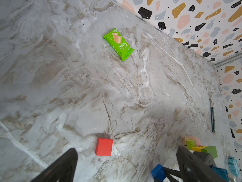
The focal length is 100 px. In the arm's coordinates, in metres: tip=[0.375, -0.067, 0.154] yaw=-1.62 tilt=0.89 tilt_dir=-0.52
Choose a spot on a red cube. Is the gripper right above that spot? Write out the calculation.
Red cube: pixel (104, 146)
Where the gripper would land: (91, 141)
Gap right in the image ≈ 0.022 m
Gap up in the image ≈ -0.010 m
Image right, in the arm's axes = (cos(yaw), sin(yaw)) = (cos(-1.62), sin(-1.62)) = (-0.049, -0.999)
Image up, in the arm's axes = (-sin(yaw), cos(yaw)) = (0.999, -0.049)
Move = gap right × image right + gap up × image up = 0.022 × (-0.049, -0.999) + (-0.010) × (0.999, -0.049) = (-0.011, -0.021) m
Target = tip + move = (0.375, -0.067) + (-0.011, -0.021) = (0.364, -0.088) m
Length of the move = √((-0.011)² + (-0.021)²) = 0.024 m
Lined up (within 0.02 m)? 0.024 ≥ 0.02, so no
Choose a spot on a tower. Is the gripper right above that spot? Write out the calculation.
Tower: pixel (193, 144)
Where the gripper would land: (91, 141)
Gap right in the image ≈ 0.324 m
Gap up in the image ≈ -0.023 m
Image right, in the arm's axes = (cos(yaw), sin(yaw)) = (cos(-1.62), sin(-1.62)) = (-0.049, -0.999)
Image up, in the arm's axes = (-sin(yaw), cos(yaw)) = (0.999, -0.049)
Move = gap right × image right + gap up × image up = 0.324 × (-0.049, -0.999) + (-0.023) × (0.999, -0.049) = (-0.039, -0.323) m
Target = tip + move = (0.375, -0.067) + (-0.039, -0.323) = (0.336, -0.390) m
Length of the move = √((-0.039)² + (-0.323)²) = 0.325 m
Lined up (within 0.02 m)? 0.325 ≥ 0.02, so no
